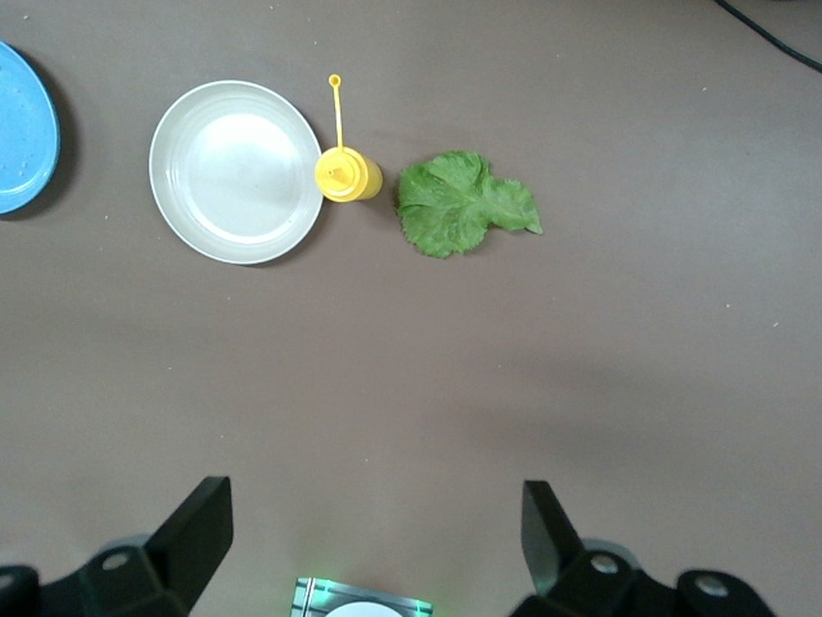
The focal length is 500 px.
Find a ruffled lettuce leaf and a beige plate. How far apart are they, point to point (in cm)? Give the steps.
Ruffled lettuce leaf: pixel (460, 203), depth ≈ 56.5 cm
Beige plate: pixel (236, 171), depth ≈ 57.1 cm
Offset across the image ≈ 26.0 cm
Depth offset = 57.1 - 56.5 = 0.6 cm
Distance = √(offset across the image² + depth offset²) = √(26.0² + 0.6²) = 26.0 cm
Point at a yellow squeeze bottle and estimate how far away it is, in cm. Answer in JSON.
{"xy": [347, 172], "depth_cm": 42.6}
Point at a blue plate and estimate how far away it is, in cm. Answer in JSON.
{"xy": [23, 126], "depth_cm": 56.1}
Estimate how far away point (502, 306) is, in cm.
60.3
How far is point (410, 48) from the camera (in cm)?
54.4
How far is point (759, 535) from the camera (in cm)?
65.9
